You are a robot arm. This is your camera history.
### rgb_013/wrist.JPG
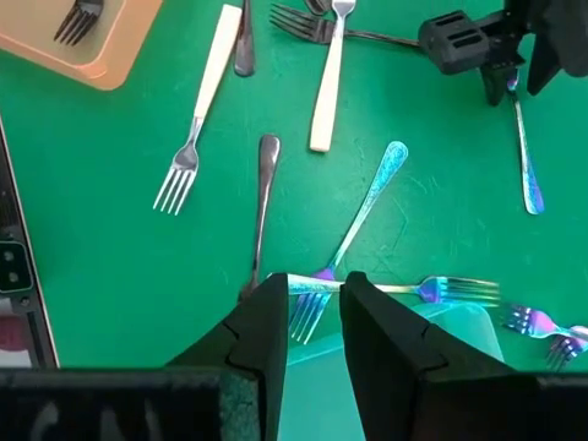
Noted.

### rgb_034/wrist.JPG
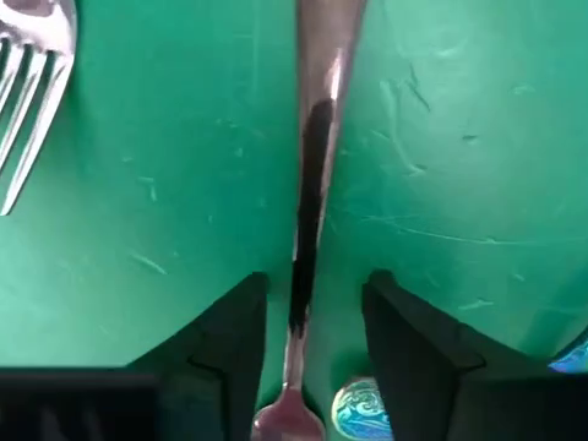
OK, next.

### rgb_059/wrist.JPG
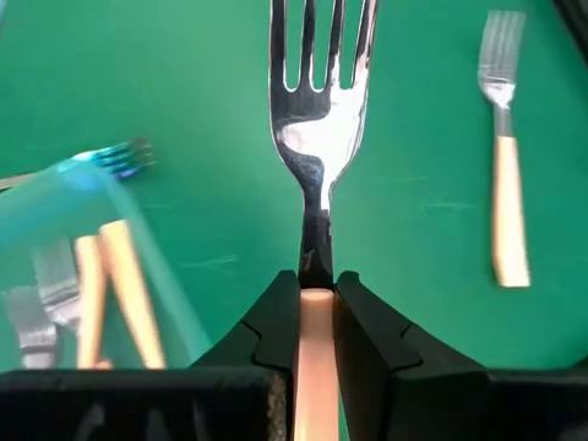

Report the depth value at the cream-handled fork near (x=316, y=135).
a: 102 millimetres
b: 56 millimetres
a
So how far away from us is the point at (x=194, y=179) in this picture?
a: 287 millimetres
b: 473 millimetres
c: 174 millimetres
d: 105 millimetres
a
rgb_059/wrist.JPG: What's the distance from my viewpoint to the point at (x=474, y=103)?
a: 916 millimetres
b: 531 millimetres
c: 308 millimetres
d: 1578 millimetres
c
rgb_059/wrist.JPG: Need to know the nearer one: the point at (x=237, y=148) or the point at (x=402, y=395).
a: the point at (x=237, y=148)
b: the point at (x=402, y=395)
b
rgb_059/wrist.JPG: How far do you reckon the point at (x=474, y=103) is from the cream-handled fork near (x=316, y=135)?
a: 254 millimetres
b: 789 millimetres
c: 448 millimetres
a
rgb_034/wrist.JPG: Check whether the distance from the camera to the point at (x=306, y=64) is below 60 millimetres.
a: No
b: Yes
a
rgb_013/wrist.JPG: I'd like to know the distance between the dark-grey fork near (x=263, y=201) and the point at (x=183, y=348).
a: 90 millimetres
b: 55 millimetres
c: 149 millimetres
c
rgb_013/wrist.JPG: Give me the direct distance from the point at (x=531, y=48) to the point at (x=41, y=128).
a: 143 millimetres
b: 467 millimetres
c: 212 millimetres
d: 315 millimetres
b
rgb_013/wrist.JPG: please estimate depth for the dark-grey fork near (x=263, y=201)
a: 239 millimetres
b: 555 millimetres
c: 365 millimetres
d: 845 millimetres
c
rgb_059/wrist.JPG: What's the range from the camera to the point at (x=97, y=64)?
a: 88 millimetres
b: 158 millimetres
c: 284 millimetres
c
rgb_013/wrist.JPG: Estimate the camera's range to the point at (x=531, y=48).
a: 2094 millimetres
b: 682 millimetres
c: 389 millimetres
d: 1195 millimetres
c
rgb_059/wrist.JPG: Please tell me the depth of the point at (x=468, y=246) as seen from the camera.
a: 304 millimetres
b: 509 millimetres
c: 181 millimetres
a
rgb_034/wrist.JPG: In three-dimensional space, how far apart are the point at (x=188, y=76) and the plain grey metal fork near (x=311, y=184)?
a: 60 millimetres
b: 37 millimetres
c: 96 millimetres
b
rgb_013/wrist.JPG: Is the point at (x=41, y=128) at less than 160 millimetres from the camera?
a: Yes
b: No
b
